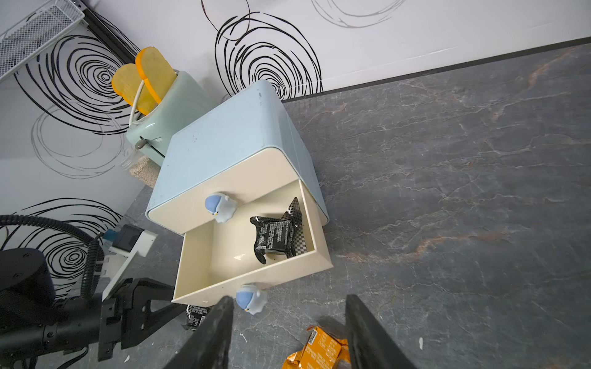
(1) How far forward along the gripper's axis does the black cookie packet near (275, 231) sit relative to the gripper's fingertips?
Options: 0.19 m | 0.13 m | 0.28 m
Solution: 0.13 m
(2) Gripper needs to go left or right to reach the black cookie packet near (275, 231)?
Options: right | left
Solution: left
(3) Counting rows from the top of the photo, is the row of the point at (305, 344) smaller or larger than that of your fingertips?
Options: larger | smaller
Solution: larger
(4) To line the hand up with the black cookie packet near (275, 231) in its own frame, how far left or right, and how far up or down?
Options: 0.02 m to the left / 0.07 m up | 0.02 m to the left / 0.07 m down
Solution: 0.02 m to the left / 0.07 m down
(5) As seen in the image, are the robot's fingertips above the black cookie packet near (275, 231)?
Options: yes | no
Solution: no
